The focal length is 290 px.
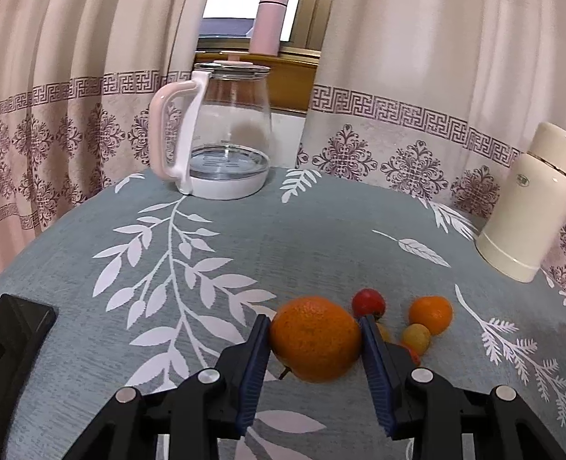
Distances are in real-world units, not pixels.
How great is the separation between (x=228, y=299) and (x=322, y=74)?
1.380ft

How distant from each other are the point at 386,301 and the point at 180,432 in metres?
0.234

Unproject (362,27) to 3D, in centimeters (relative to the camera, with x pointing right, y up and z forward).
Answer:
(13.2, 37.8, 41.3)

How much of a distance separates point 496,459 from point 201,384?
83 millimetres

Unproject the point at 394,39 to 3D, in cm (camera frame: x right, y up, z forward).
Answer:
(20.2, 37.6, 43.0)

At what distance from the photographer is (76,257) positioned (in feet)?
0.750

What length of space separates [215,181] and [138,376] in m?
0.276

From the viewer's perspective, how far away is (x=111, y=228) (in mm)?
280

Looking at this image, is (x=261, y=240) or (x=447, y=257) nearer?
(x=261, y=240)

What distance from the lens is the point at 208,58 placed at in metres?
0.524

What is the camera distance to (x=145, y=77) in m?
0.476

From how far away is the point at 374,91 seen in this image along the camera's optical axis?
0.488 m

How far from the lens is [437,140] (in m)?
0.494

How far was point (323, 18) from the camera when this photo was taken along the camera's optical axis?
1.856 ft

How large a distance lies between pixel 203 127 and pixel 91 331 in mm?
284

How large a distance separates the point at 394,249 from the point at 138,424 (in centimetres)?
32.7

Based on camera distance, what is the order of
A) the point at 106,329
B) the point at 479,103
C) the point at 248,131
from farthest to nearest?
the point at 479,103, the point at 248,131, the point at 106,329

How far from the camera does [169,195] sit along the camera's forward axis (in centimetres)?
38.0

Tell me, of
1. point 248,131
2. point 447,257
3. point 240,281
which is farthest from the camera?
point 248,131

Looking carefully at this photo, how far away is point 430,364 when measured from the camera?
188 millimetres

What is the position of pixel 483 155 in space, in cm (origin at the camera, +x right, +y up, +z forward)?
(44.4, 18.0, 51.1)

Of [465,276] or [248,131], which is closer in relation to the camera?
[465,276]

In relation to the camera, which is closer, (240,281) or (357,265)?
(240,281)
